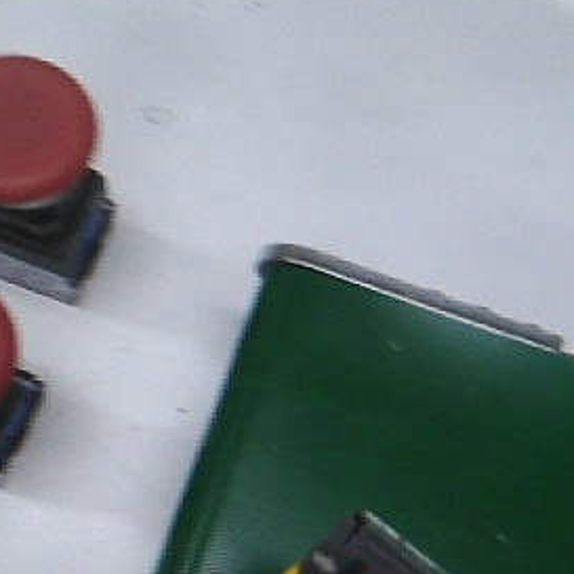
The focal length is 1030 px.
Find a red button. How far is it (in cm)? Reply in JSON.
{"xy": [13, 118], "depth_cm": 24.2}
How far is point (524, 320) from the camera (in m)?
0.344
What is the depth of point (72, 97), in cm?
24.7
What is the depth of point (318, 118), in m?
0.343
